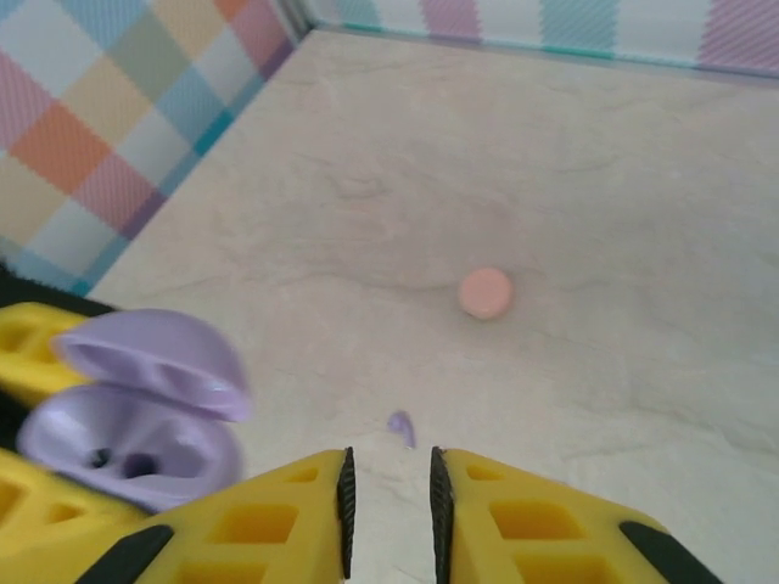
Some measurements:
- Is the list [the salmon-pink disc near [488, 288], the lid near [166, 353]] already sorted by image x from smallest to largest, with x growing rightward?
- No
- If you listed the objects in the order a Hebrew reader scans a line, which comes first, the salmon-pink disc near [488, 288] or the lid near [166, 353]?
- The salmon-pink disc
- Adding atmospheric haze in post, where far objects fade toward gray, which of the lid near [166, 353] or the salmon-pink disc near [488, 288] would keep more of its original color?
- The lid
